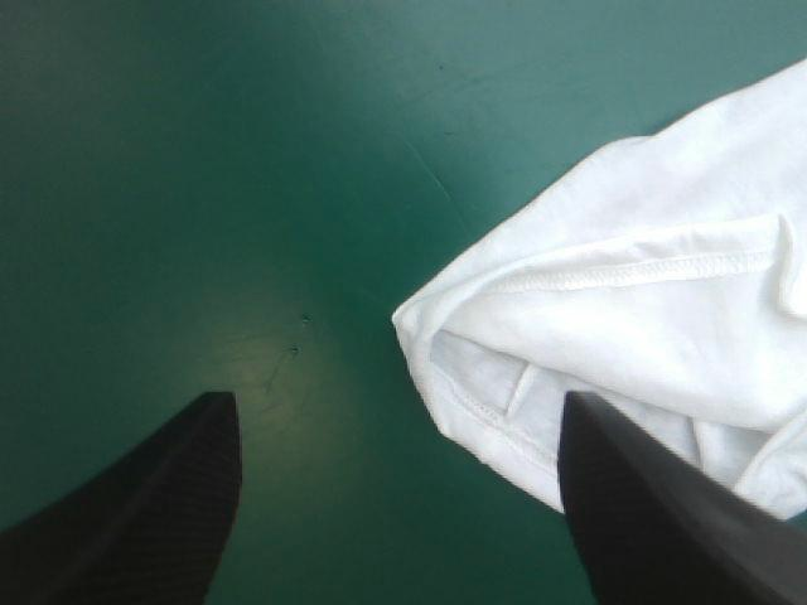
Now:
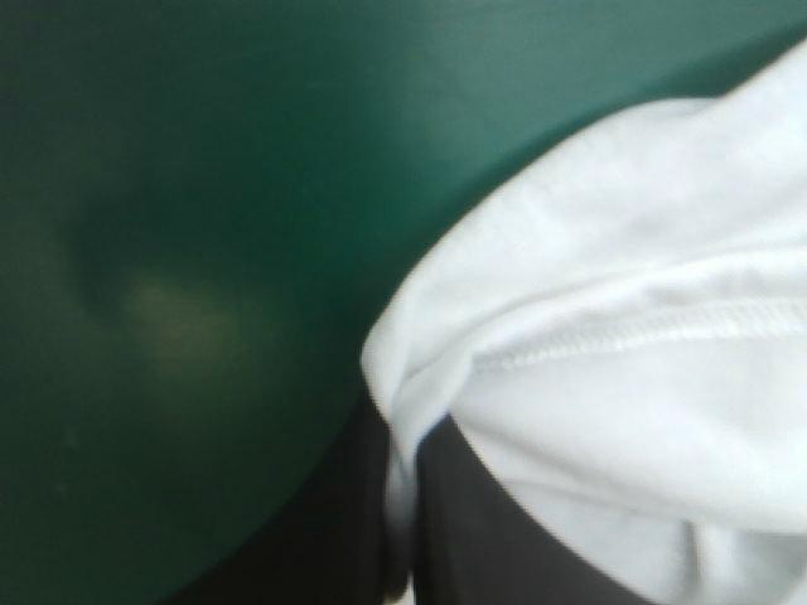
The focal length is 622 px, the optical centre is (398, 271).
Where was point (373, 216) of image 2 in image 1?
[467, 200]
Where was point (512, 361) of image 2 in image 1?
[540, 277]
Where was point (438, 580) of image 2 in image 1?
on the gripper
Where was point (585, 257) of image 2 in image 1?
[580, 223]
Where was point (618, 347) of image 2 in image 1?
[601, 274]
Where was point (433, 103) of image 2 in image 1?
[497, 142]
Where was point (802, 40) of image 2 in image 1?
[692, 111]
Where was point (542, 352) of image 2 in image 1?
[557, 274]
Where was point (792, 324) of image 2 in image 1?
[707, 265]
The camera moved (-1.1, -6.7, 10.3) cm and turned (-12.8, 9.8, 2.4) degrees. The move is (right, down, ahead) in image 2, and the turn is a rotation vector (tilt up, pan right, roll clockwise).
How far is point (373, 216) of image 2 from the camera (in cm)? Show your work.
Match in image 1: (467, 200)
Lens distortion: small
With the camera's turn undone = (467, 200) rotated by (12.8, -9.8, -2.4) degrees = (354, 53)
Disparity in y = 53 − 216 = -163 px
Pixels from centre = 53 − 271 = -218 px
Depth = (focal length × move down − pixels from centre × move ahead) / disparity = (622 × (-6.7) − (-218) × 10.3) / (-163) = (-4167.4 − (-2245.4)) / (-163) = -1922 / (-163) = 11.8 cm
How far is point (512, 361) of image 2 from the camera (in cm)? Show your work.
Match in image 1: (540, 277)
Lens distortion: small
With the camera's turn undone = (540, 277) rotated by (12.8, -9.8, -2.4) degrees = (430, 133)
Disparity in y = 133 − 361 = -228 px
Pixels from centre = 133 − 271 = -138 px
Depth = (focal length × move down − pixels from centre × move ahead) / disparity = (622 × (-6.7) − (-138) × 10.3) / (-228) = (-4167.4 − (-1421.4)) / (-228) = -2746 / (-228) = 12.0 cm
